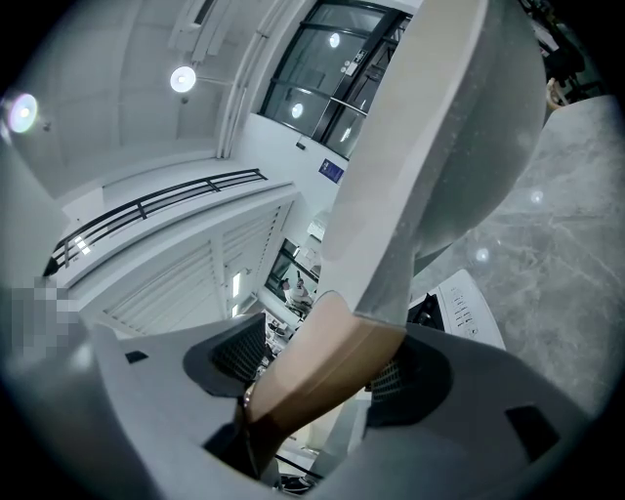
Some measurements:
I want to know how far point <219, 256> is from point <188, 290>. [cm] 98
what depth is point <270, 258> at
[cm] 465
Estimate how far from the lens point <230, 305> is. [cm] 438
